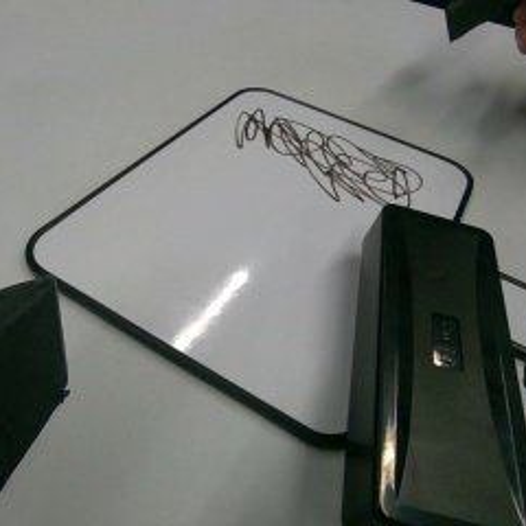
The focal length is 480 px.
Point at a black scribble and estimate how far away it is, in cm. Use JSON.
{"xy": [347, 169], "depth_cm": 27.5}
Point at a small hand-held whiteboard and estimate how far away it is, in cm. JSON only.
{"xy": [204, 250], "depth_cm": 21.8}
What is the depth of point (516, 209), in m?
0.274
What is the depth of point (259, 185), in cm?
25.5
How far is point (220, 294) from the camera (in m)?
0.202
